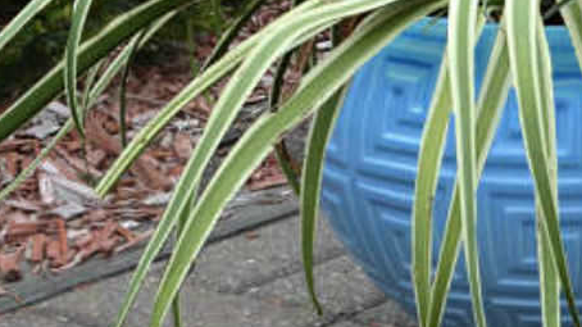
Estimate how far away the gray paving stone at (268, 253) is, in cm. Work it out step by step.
Edge pixels: (190, 280), (331, 232)
Physical size ~ 25.1 cm
Apparent size = sqrt((331 - 190)**2 + (280 - 232)**2) = 149 px
Focal length ~ 2010 px
Depth = focal length * physical size / apparent size = 2010 * 25.1 / 149 = 338.6 cm
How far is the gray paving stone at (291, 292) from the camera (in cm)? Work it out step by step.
Edge pixels: (246, 292), (382, 297)
Physical size ~ 21.8 cm
Apparent size = sqrt((382 - 246)**2 + (297 - 292)**2) = 136 px
Depth = focal length * physical size / apparent size = 2010 * 21.8 / 136 = 322.2 cm
